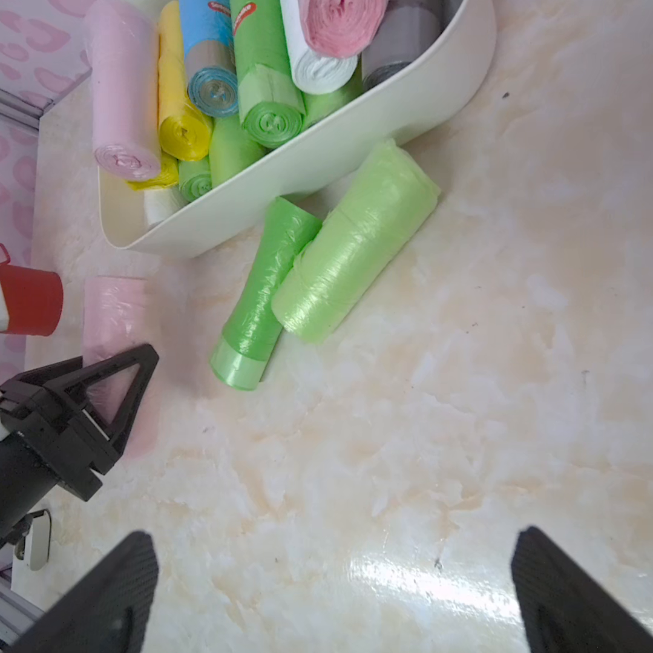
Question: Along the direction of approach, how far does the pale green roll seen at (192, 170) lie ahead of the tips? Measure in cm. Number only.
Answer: 32.6

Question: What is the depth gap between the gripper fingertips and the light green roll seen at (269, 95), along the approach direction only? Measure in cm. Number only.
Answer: 24.1

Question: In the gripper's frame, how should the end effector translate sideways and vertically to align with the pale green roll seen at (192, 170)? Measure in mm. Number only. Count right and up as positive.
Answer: (-125, 37)

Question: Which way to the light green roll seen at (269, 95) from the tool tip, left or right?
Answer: left

